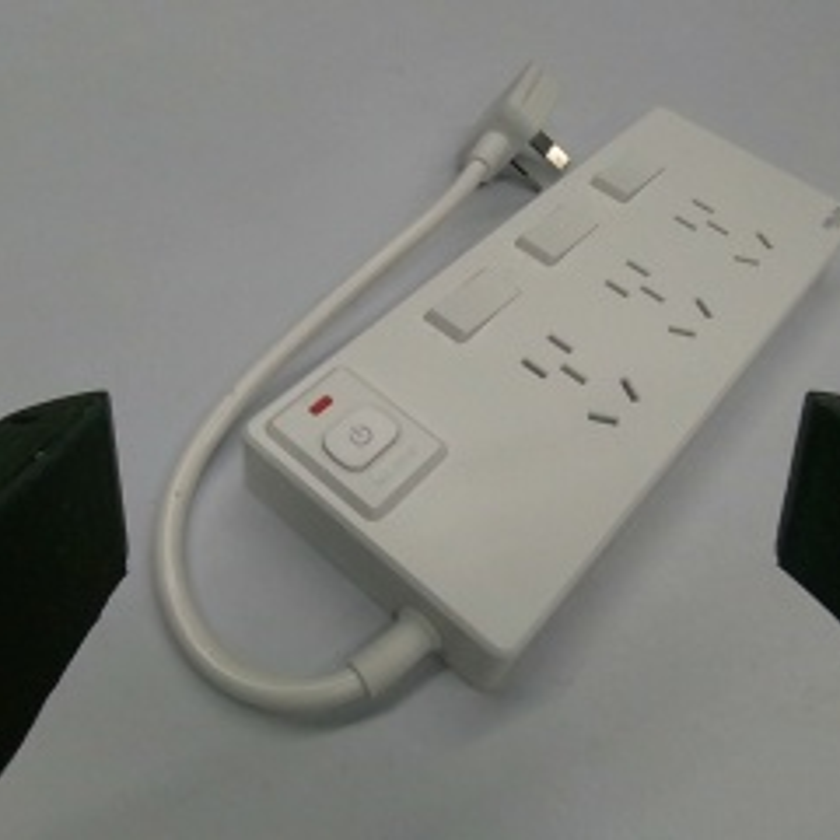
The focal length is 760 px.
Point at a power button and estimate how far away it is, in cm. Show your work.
Position in the image: (358, 439)
Edges: (333, 460), (386, 414)
Span in pixels = √((386 - 333)² + (460 - 414)²) = 70 px
Actual span ≈ 1.8 cm
Depth = focal length · actual span / span in pixels = 760 · 1.8 / 70 = 19.5 cm
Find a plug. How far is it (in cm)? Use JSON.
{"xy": [512, 141], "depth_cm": 27.1}
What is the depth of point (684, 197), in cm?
25.9
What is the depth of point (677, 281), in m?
0.235
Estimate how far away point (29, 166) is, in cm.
27.3
